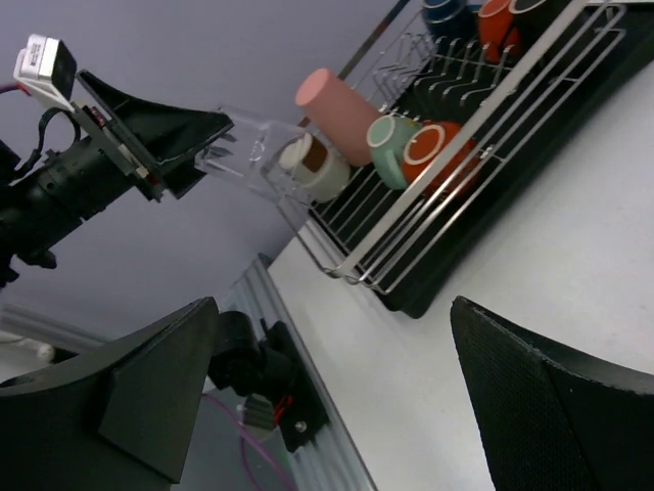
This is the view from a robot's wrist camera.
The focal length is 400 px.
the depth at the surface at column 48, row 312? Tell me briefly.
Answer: 69.1 cm, roughly.
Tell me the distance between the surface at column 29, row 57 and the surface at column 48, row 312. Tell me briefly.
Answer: About 54.5 cm.
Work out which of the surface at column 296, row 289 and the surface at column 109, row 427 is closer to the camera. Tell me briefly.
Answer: Closer: the surface at column 109, row 427
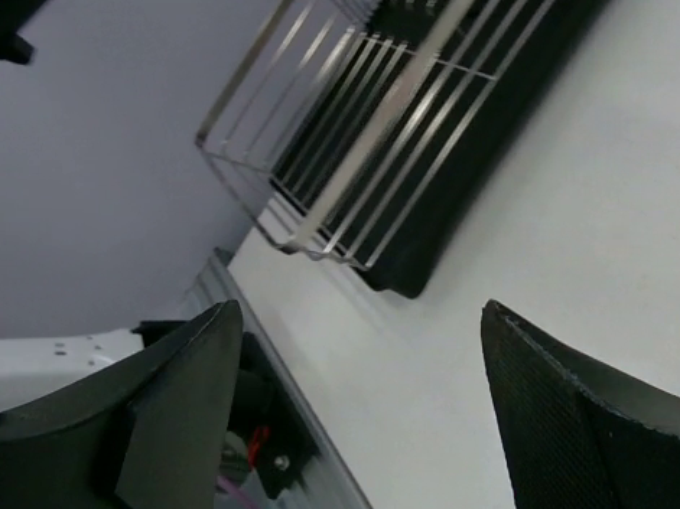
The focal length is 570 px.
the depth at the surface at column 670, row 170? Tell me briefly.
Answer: 37.7 cm, roughly.
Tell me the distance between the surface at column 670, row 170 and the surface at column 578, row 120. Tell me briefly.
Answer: About 9.5 cm.
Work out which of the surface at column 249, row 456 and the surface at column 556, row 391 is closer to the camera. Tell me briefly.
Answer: Closer: the surface at column 556, row 391
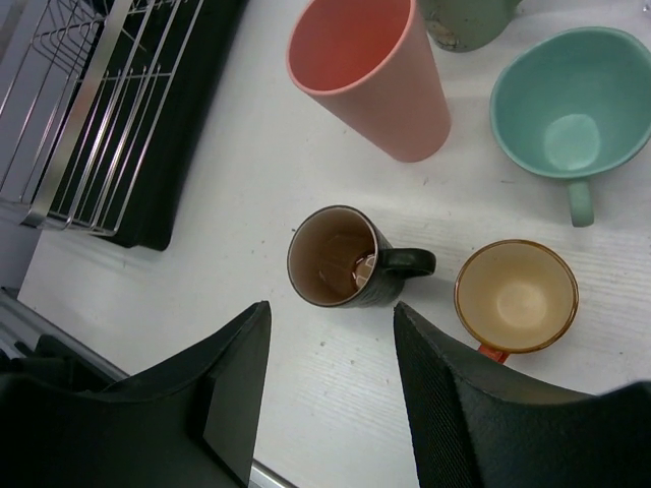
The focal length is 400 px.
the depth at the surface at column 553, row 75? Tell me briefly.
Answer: 25.8 cm, roughly.
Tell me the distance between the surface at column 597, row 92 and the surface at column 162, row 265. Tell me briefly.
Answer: About 45.2 cm.
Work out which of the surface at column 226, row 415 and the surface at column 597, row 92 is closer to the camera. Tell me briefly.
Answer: Closer: the surface at column 226, row 415
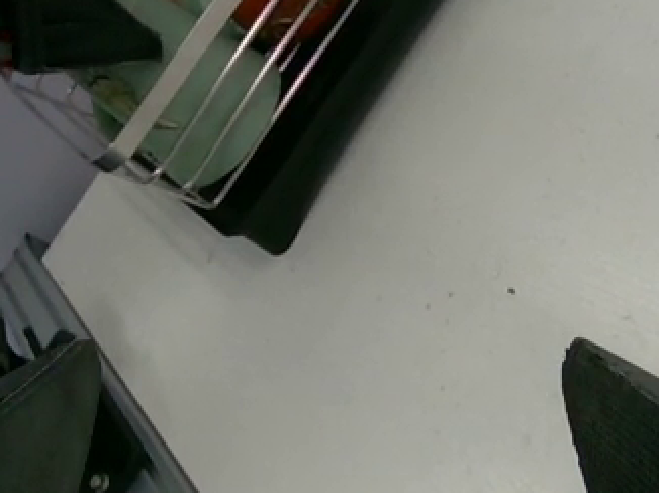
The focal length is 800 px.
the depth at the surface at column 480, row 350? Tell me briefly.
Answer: 40.6 cm, roughly.
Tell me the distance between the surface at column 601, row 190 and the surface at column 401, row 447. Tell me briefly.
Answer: About 16.6 cm.
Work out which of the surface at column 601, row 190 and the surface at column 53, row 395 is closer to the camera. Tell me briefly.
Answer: Closer: the surface at column 53, row 395
